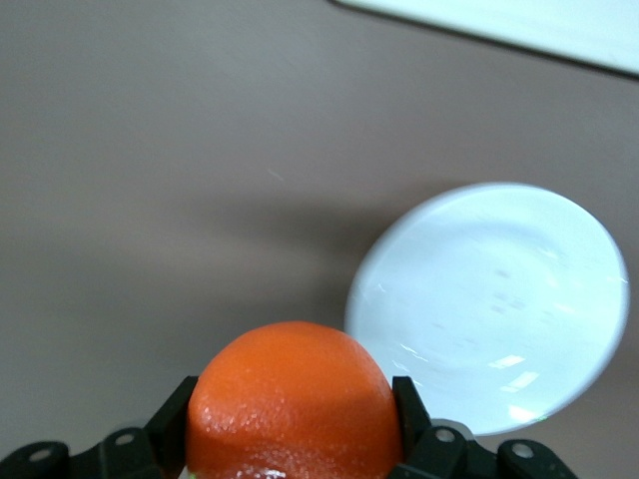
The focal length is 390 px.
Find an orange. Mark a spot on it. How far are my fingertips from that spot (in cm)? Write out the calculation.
Where the fingertips would meet: pixel (298, 389), depth ≈ 16.4 cm
Orange: pixel (294, 403), depth ≈ 11.3 cm
Ahead = object depth − fingertip depth = 11.3 − 16.4 = -5.1 cm
Right of the fingertips ≈ 0.2 cm
Down from the fingertips ≈ -1.5 cm
Straight-line distance = √(ahead² + right² + down²) = √((-5.1)² + 0.2² + (-1.5)²) = 5.3 cm
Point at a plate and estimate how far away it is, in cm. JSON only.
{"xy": [489, 296], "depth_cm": 32.8}
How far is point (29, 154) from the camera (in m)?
0.293
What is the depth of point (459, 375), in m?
0.347
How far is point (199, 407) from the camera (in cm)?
12.2
